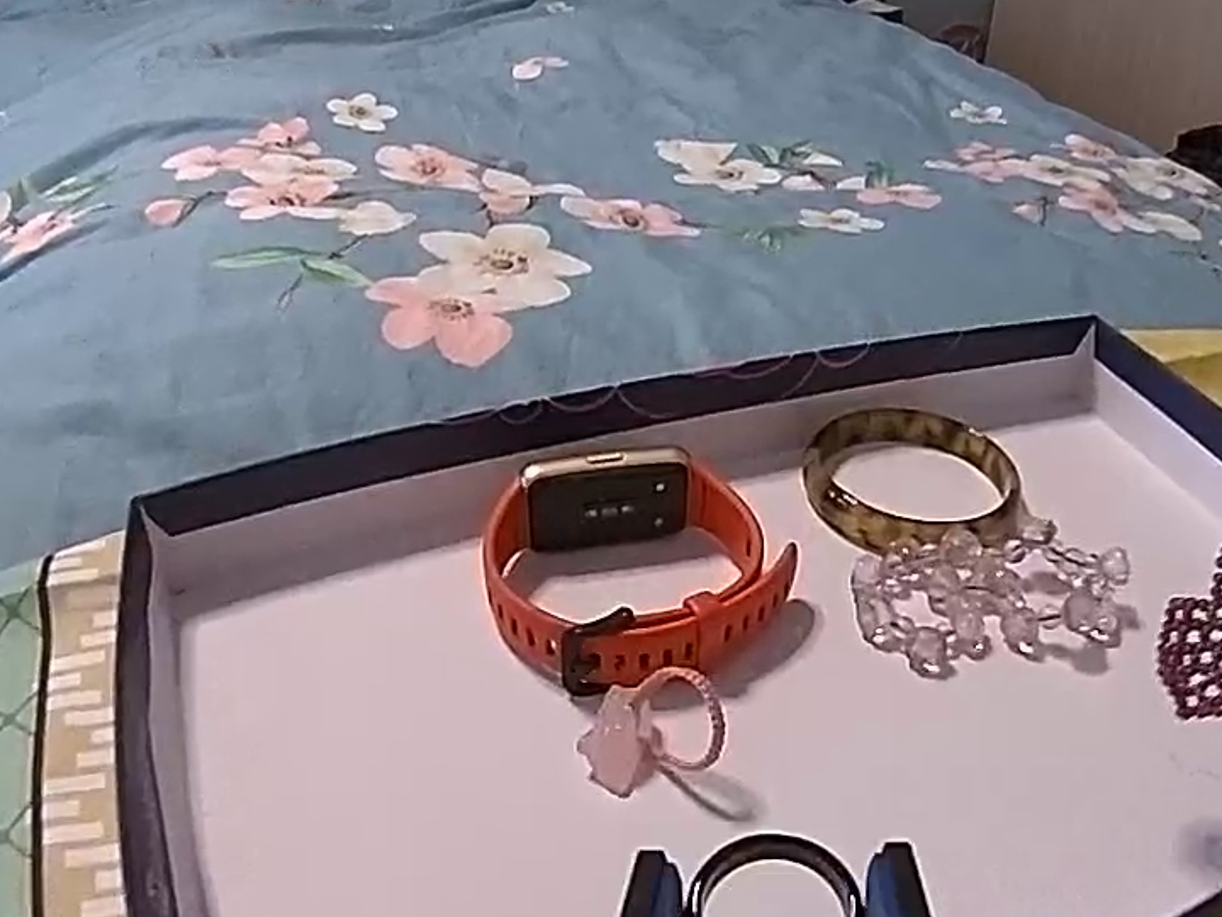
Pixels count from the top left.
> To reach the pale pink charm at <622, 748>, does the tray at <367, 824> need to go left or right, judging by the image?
right
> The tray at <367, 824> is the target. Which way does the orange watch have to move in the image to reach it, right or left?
left
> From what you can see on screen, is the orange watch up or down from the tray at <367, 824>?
up
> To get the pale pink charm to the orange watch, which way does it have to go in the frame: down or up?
up
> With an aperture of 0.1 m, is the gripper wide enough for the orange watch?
Yes.
